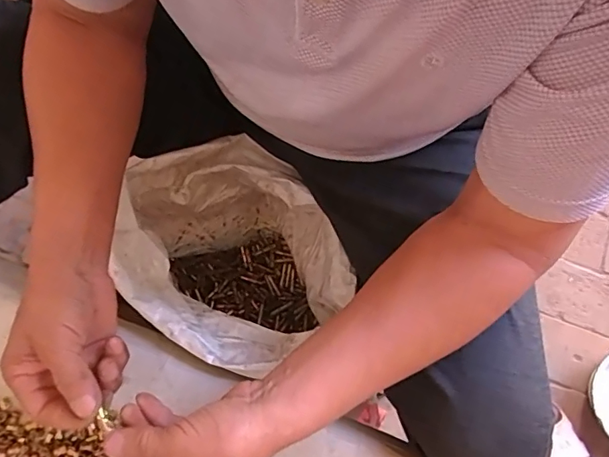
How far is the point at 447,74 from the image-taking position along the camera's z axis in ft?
0.936

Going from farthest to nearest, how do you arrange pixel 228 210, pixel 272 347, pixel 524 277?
pixel 228 210 → pixel 272 347 → pixel 524 277

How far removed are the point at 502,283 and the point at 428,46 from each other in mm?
176

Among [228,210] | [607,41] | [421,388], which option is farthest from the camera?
[228,210]

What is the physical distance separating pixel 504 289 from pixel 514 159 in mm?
101

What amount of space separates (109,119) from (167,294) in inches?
7.76

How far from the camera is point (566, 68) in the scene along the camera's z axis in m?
0.233

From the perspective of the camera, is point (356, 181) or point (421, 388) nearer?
point (421, 388)

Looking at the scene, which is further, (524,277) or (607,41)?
(524,277)

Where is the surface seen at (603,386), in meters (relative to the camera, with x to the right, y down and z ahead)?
(0.548, 0.291, 0.844)

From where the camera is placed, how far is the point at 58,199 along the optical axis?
0.388 metres

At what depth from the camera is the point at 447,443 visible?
372 millimetres

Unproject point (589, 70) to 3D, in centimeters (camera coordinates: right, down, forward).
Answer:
(14.0, -7.8, 22.5)

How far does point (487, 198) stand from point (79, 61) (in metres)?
0.353

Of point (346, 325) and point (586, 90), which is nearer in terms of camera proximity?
point (586, 90)

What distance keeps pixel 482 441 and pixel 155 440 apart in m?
0.247

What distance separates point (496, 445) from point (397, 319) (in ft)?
0.435

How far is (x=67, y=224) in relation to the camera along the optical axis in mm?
388

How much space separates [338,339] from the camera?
36.2cm

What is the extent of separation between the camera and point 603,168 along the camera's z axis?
0.268 m

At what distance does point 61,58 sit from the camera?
1.280 feet

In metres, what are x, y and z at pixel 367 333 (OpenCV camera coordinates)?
(0.048, 0.079, 0.351)

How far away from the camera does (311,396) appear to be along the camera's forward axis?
34.3 cm
